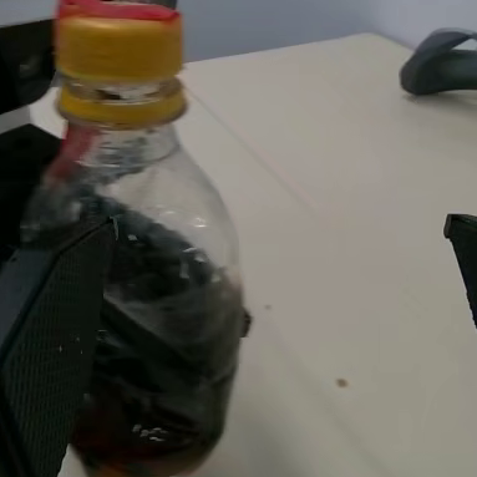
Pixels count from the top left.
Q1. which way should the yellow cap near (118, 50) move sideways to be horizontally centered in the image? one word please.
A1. Right.

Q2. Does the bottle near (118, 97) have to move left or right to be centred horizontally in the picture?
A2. Right.

